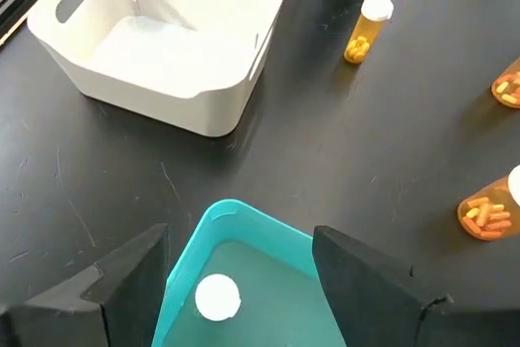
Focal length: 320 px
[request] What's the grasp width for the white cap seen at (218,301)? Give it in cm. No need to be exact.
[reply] 3 centimeters
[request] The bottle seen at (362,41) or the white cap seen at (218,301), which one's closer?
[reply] the white cap
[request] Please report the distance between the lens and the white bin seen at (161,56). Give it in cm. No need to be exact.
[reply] 35 centimeters
